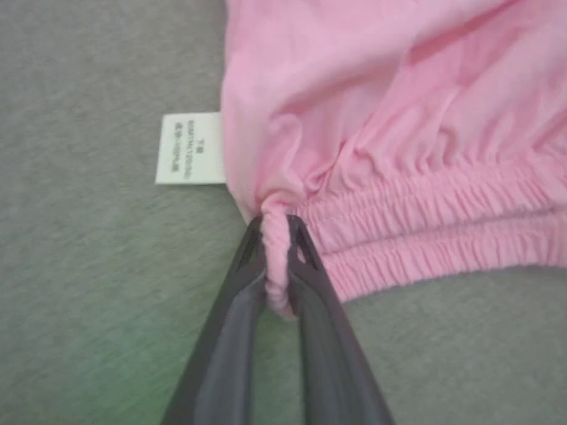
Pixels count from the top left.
To grasp the white tag, what opening width is needed? In cm, please.
2.2 centimeters
